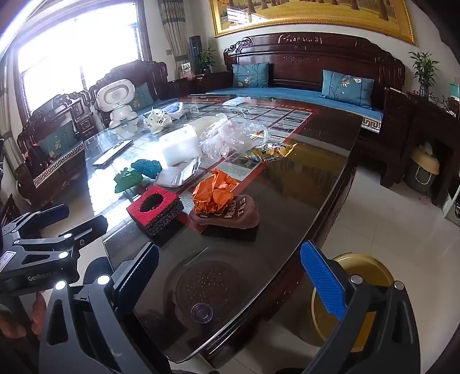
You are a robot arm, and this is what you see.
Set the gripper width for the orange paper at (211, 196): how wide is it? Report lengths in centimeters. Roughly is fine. 5 centimeters
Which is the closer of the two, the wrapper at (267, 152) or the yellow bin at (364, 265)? The wrapper
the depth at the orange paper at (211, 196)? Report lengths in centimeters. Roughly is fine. 22 centimeters
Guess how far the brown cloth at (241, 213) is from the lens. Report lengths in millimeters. 212 millimeters
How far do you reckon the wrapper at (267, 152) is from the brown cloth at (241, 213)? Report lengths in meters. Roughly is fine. 0.14 meters
